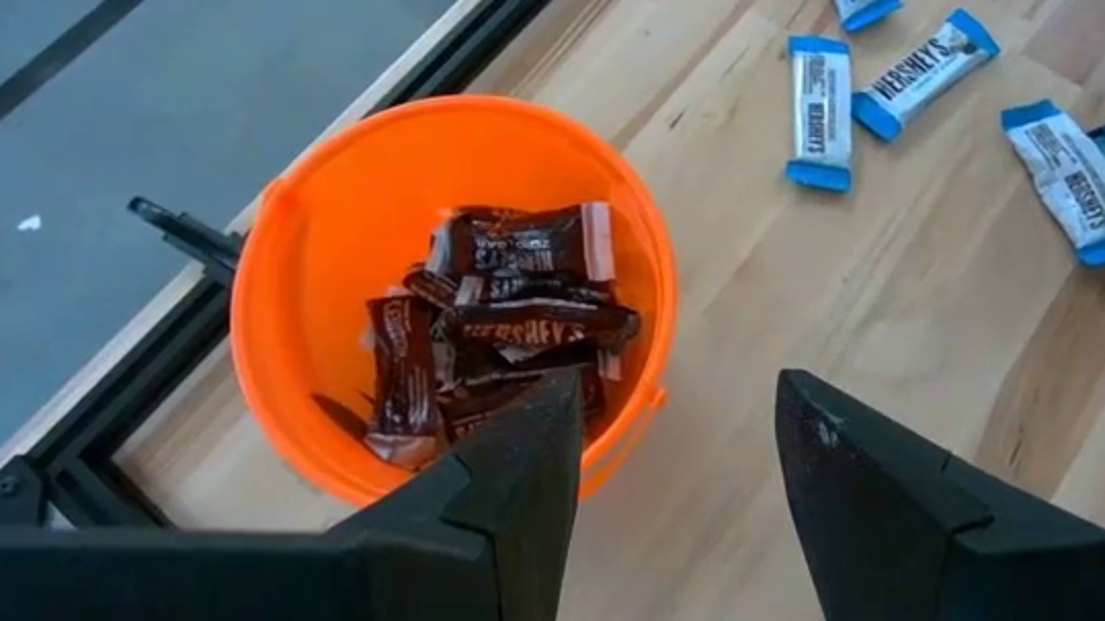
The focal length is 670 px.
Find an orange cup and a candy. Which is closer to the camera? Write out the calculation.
Orange cup: pixel (460, 150), depth ≈ 25.9 cm
Candy: pixel (960, 48), depth ≈ 36.7 cm
Comparison: 25.9 < 36.7
Answer: orange cup
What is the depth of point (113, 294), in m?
1.27
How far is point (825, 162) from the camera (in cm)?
34.6
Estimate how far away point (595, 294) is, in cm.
27.5
